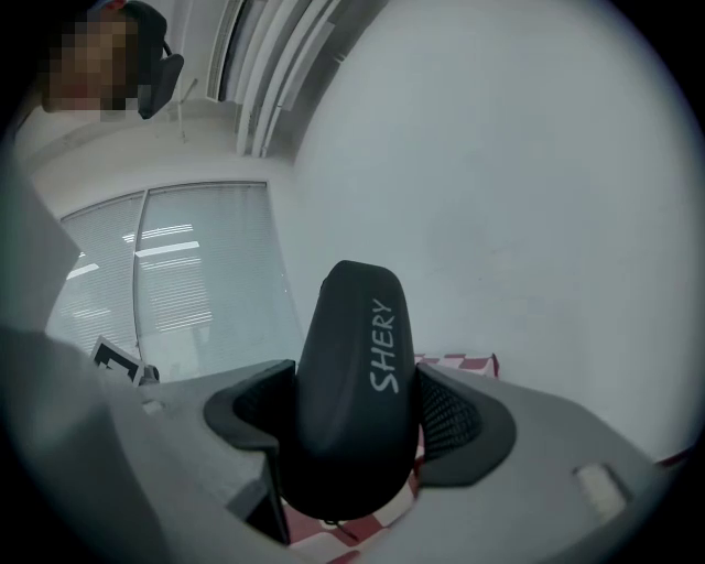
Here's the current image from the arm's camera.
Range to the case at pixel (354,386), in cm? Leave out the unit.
7.8
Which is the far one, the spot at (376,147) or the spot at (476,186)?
spot at (376,147)
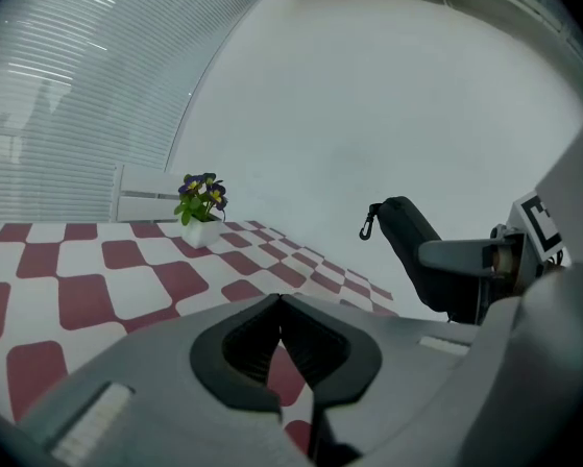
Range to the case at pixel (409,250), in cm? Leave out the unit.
15.2
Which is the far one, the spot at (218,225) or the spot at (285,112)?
spot at (285,112)
